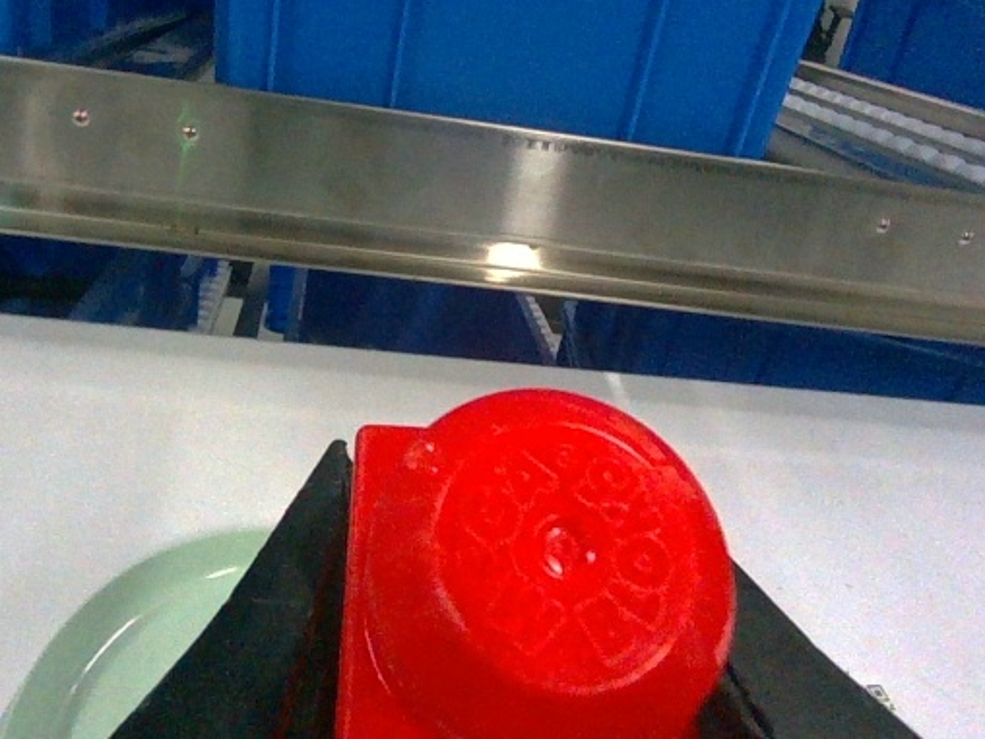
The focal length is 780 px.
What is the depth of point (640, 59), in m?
0.412
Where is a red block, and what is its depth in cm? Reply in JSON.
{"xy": [536, 592], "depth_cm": 6.2}
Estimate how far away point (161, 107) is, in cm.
39.8
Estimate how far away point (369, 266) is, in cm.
45.2
